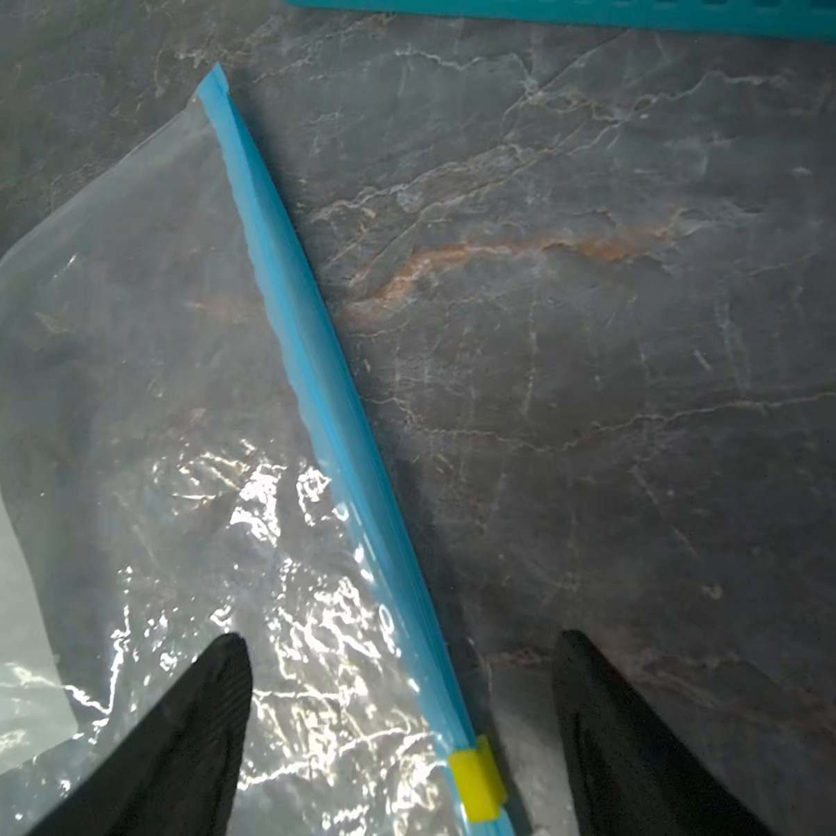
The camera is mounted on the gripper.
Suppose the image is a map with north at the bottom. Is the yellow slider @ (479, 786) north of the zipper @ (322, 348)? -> Yes.
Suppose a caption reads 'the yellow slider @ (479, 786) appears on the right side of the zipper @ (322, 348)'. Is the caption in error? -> No.
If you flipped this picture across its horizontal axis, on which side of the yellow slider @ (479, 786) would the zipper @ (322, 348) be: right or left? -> Left.
